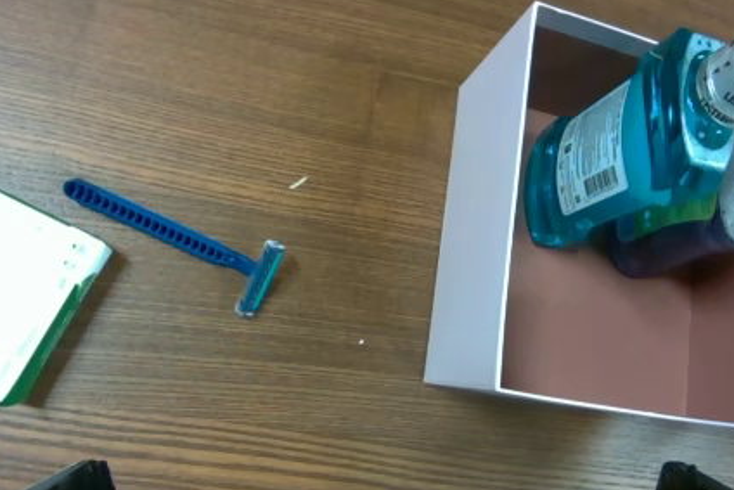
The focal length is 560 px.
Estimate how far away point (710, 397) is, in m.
0.356
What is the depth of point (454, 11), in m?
0.366
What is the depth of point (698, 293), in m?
0.382
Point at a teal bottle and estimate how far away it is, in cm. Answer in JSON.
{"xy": [632, 156], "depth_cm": 25.9}
